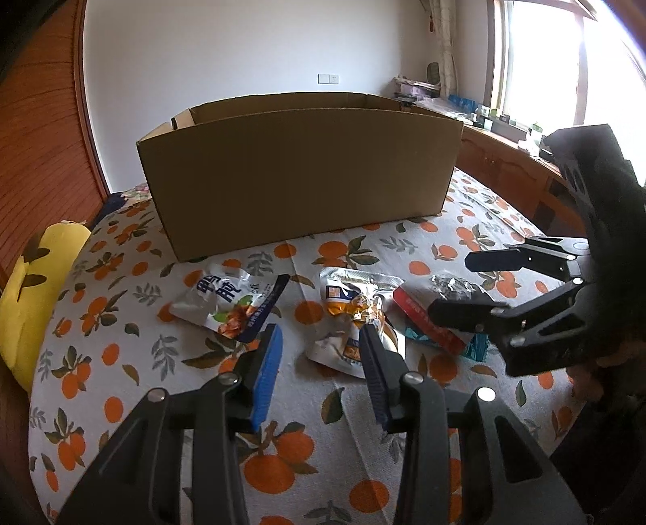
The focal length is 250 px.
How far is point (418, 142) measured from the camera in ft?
0.662

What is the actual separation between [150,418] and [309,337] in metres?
0.121

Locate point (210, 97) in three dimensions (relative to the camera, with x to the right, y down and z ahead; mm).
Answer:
(-820, -1263, 1384)

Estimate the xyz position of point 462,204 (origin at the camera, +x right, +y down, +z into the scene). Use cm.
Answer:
(20.7, -9.4, 31.6)

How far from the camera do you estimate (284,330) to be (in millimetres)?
168

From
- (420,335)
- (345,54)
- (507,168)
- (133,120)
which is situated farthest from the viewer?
(345,54)

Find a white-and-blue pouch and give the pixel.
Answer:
(226, 299)

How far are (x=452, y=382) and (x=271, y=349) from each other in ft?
0.398

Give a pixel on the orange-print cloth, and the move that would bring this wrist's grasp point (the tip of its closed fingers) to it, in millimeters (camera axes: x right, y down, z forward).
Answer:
(283, 465), offset (-20, 71, -29)

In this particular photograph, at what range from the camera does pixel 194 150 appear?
0.486 feet

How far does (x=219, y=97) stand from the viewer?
4.626 feet

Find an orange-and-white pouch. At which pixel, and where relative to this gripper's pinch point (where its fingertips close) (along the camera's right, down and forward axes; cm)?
[347,319], offset (1.8, -0.1, 2.9)

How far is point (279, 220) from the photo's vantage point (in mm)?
220

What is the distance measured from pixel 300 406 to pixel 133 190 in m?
1.232

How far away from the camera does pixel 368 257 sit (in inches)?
8.84

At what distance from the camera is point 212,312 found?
0.158m

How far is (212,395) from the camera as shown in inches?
2.61

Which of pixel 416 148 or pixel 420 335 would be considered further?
pixel 416 148

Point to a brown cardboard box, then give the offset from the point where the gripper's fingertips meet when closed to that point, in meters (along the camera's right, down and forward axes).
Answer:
(299, 182), offset (-0.018, -0.106, 0.068)

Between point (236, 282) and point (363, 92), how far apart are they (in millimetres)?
2194

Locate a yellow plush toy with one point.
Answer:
(28,299)

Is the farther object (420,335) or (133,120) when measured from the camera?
(133,120)
